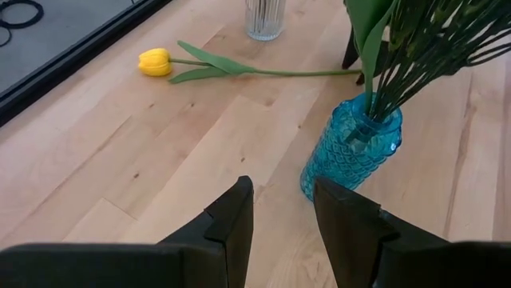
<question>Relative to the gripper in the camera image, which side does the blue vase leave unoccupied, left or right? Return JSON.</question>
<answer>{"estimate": "left"}</answer>
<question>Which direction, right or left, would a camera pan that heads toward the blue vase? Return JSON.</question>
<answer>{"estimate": "right"}</answer>
